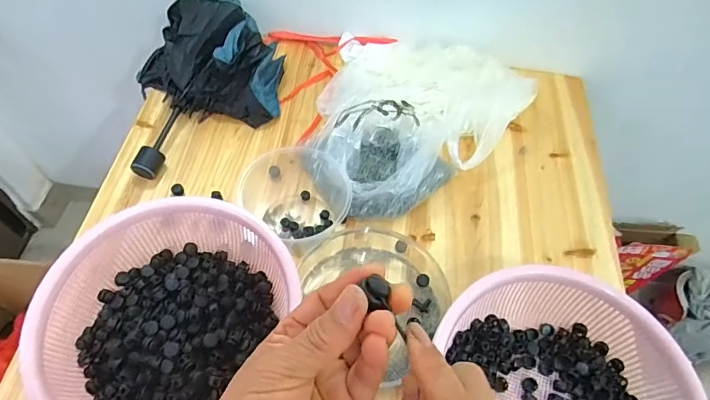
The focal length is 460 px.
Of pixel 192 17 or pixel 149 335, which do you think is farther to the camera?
pixel 192 17

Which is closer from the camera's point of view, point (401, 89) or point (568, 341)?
point (568, 341)

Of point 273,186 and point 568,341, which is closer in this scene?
point 568,341

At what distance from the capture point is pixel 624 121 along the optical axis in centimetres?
155.2

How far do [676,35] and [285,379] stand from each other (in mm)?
1640

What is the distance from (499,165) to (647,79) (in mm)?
1074

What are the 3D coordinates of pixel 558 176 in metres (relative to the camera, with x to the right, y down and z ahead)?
(0.329, -0.038, 0.741)

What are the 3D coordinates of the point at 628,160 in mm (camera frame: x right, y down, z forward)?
(926, -135, 1555)

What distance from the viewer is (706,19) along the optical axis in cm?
130.4

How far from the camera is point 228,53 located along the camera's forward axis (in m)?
0.712

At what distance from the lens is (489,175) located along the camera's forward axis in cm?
73.1

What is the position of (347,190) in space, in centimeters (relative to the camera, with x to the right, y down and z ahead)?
(-1.0, -1.3, 60.7)

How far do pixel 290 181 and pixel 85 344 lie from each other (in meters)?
0.340

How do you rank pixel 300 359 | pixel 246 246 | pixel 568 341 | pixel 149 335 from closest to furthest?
pixel 300 359
pixel 149 335
pixel 568 341
pixel 246 246

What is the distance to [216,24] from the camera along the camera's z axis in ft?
2.457

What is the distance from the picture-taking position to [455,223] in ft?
2.267

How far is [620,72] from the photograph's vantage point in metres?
1.542

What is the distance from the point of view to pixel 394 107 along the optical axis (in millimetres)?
717

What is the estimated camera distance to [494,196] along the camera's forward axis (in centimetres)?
71.3

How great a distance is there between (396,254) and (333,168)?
0.151 meters

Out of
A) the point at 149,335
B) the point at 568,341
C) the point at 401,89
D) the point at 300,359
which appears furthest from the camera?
the point at 401,89

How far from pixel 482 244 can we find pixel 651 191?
114.3 centimetres

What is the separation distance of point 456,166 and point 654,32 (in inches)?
46.19
